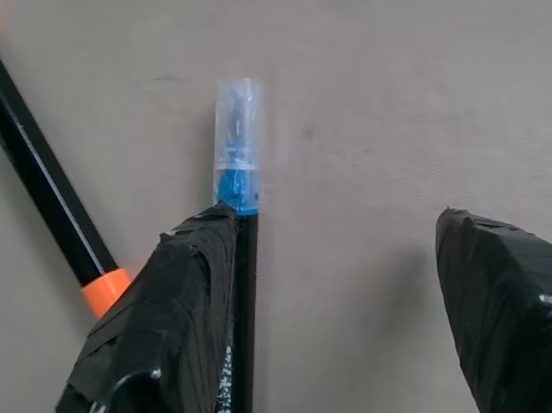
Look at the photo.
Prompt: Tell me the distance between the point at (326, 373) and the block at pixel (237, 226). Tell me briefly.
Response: This photo doesn't show any block.

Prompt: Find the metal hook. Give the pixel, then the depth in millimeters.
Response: I can't spot any metal hook.

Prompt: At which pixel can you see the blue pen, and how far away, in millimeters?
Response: (246, 262), 113mm

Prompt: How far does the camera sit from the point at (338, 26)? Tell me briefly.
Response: From the lens, the point at (338, 26) is about 111mm away.

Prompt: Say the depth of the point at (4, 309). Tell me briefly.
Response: The camera is separated from the point at (4, 309) by 132mm.

